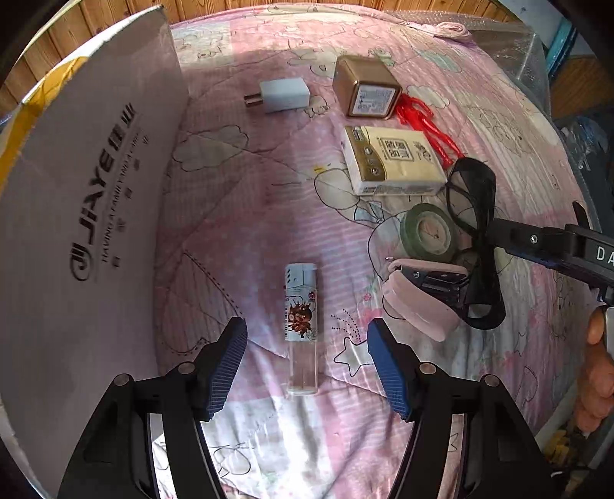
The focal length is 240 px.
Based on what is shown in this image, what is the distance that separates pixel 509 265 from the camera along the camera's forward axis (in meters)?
0.163

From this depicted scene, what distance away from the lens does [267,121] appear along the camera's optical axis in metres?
0.177

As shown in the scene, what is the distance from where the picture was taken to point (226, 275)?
5.70 inches

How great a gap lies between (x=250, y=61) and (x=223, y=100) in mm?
87

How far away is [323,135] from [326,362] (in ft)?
0.564

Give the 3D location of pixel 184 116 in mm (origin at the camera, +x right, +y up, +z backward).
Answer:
(-118, 139, -175)

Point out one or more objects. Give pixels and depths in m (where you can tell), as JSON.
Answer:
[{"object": "box", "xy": [77, 215]}, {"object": "lighter", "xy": [301, 326], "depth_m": 0.134}, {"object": "bed", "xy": [269, 200], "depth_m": 0.159}]

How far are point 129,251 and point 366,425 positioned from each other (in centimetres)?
18.7

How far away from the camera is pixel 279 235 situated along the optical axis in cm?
15.3

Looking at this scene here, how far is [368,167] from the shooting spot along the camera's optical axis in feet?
0.475

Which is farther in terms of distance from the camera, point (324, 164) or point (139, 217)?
point (324, 164)

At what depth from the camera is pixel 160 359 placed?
5.02 inches

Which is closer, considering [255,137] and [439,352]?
[439,352]

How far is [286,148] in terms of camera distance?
0.560 feet

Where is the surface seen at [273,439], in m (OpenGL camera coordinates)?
(-0.022, -0.117, -0.121)

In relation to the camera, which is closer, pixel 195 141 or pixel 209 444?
pixel 209 444

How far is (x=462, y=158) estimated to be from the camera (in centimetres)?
16.3

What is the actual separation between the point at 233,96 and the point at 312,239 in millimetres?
169
